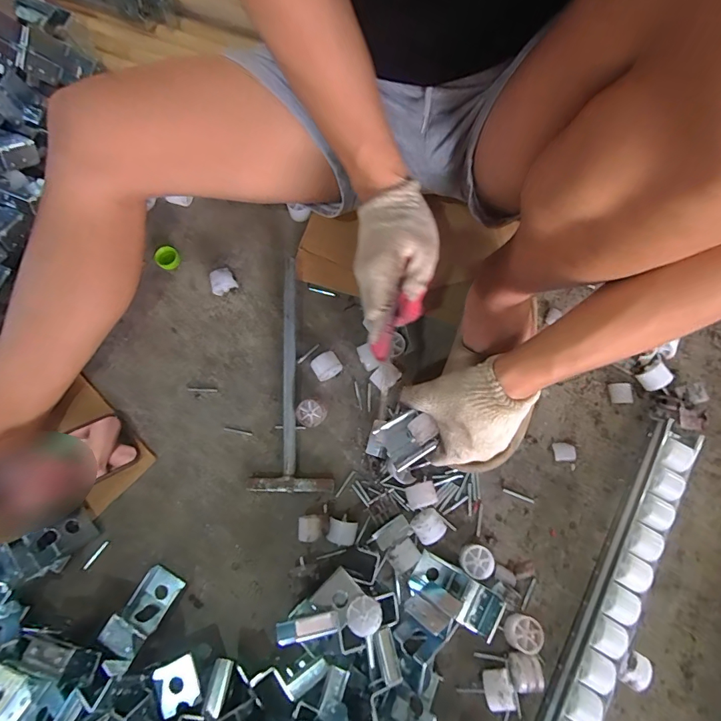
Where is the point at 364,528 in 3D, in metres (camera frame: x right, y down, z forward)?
(0.004, 0.201, 0.492)

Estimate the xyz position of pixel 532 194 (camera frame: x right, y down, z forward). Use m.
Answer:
(0.124, -0.120, 0.298)

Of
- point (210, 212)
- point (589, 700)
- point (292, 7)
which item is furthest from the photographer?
point (210, 212)

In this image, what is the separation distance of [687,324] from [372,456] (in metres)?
0.342

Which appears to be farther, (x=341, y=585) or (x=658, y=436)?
(x=658, y=436)

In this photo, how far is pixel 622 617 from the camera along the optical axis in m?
0.434

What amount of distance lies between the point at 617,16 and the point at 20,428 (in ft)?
2.051

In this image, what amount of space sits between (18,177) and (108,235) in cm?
17.6

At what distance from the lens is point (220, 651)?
0.466 metres

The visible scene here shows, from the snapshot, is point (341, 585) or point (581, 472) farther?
point (581, 472)

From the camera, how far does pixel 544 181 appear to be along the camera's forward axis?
0.274 meters

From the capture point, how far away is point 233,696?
0.418 metres

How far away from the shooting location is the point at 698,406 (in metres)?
0.523

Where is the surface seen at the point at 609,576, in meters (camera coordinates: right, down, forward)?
(0.276, 0.240, 0.456)

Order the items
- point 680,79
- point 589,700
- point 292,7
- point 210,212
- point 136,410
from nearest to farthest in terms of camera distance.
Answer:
point 680,79 < point 292,7 < point 589,700 < point 136,410 < point 210,212

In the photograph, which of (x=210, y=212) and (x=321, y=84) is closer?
(x=321, y=84)

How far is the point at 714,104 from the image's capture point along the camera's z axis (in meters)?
0.155

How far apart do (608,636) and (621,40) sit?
518 millimetres

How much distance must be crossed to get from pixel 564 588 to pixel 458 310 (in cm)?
35.6

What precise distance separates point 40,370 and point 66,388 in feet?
0.140

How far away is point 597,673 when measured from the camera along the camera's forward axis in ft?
1.373

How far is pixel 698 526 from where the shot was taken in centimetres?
49.8

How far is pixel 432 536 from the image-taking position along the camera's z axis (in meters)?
0.462
